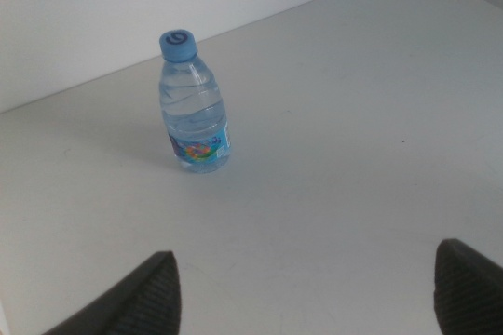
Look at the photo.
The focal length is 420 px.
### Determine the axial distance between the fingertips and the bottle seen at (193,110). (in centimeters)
approx. 30.4 cm

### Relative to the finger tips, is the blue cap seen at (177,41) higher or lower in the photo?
higher

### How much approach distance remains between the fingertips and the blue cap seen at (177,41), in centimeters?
approx. 29.7 cm

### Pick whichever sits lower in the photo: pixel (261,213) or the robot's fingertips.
the robot's fingertips

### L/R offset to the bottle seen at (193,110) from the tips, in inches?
4.1 in to the left

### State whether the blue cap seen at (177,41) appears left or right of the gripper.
left

